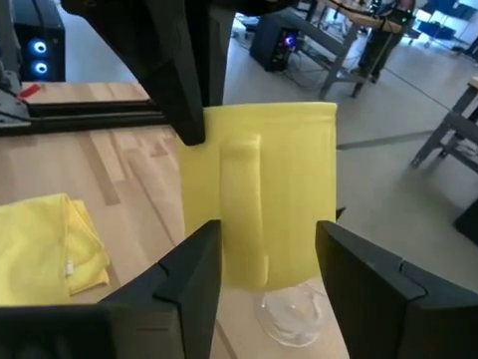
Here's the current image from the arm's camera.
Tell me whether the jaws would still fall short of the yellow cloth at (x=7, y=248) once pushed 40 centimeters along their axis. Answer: No.
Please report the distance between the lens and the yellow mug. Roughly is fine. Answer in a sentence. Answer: The yellow mug appears at a camera distance of 13 centimeters.
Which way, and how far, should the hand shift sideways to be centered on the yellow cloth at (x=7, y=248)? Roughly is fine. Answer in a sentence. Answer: Laterally, the yellow cloth at (x=7, y=248) lies away from the gripper tips by 31 centimeters left.
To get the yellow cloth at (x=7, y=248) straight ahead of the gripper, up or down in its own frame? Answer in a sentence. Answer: In gripper coordinates, the vertical direction toward the yellow cloth at (x=7, y=248) is down.
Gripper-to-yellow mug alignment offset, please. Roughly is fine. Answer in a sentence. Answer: To face the yellow mug head-on, the hand should translate 1 centimeter left and 1 centimeter up.
